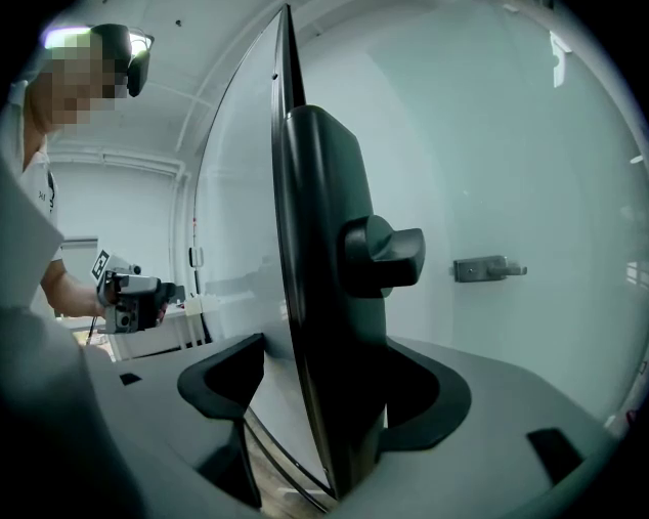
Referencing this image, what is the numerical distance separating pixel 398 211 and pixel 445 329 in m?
0.456

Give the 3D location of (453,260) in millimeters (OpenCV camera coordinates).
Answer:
(418, 4, 417)

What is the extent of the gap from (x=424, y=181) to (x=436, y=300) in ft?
1.365

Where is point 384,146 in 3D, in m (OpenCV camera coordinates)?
(0.245, -0.458, 0.527)

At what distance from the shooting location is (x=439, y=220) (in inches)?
17.39

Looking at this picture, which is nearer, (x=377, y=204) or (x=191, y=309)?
(x=377, y=204)

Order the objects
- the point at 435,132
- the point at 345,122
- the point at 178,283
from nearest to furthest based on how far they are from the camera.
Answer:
the point at 435,132
the point at 345,122
the point at 178,283

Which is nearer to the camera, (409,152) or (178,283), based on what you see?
(409,152)

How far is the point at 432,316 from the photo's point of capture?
46.7cm

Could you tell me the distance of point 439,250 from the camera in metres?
0.447

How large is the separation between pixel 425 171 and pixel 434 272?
35.8cm

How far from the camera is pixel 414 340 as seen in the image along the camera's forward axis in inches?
19.84

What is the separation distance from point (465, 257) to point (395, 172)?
1.271 feet

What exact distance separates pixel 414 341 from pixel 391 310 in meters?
0.150

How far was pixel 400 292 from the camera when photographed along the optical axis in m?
0.531

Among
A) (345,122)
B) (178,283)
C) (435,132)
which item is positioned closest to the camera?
(435,132)

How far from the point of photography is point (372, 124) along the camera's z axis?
21.46 inches

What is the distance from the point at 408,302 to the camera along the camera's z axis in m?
0.515

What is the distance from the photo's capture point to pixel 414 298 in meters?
0.504

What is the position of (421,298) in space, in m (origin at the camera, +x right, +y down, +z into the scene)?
(0.342, 0.138, 0.490)

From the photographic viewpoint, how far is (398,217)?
1.714 feet

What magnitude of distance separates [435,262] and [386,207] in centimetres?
26.4

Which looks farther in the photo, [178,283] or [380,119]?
[178,283]
